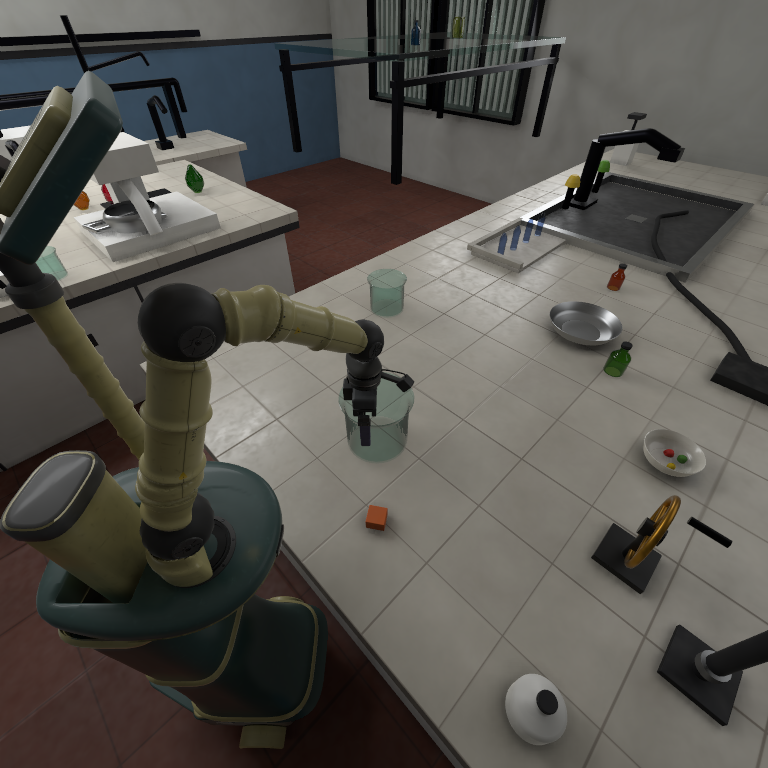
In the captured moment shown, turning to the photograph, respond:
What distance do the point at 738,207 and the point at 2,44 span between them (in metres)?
6.15

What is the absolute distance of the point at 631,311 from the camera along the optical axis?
5.786ft

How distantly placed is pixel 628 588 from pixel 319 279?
3.40 m

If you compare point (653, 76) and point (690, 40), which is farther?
point (653, 76)

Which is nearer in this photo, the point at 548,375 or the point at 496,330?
the point at 548,375

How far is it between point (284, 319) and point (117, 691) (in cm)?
182.2

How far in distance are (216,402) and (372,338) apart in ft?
2.93

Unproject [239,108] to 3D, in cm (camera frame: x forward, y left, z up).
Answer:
(526.5, 193.3, 368.6)

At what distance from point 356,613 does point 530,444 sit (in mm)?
706

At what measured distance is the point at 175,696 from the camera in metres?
1.30

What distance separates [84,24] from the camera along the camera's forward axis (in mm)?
3923

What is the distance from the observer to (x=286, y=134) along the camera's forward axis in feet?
19.29

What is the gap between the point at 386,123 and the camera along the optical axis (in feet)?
18.72

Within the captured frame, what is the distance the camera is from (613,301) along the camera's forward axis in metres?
1.82

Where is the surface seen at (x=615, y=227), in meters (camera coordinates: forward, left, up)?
(2.420, -1.423, 0.962)

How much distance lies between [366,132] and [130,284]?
17.243 ft

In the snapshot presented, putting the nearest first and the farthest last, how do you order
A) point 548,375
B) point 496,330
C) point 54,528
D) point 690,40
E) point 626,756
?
1. point 54,528
2. point 626,756
3. point 548,375
4. point 496,330
5. point 690,40

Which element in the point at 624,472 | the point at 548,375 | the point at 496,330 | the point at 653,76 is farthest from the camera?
the point at 653,76

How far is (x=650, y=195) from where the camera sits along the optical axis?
2.82 metres

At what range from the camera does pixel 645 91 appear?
3542 millimetres

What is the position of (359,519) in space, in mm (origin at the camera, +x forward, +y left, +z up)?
(1058, 66, -364)

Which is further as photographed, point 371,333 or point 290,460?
point 290,460

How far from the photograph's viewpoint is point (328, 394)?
139.6 centimetres
